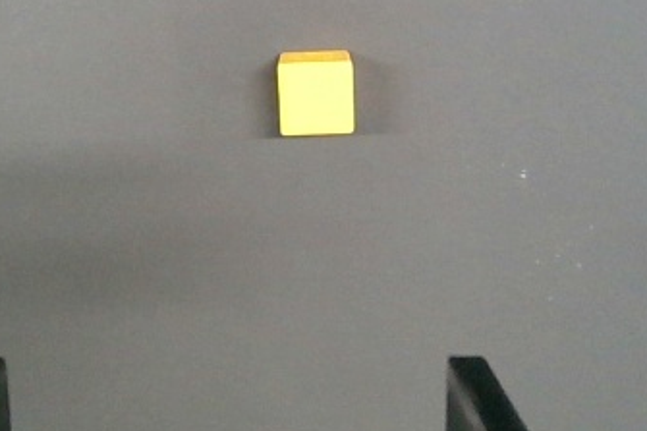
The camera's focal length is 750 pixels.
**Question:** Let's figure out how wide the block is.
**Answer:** It measures about 0.054 meters.

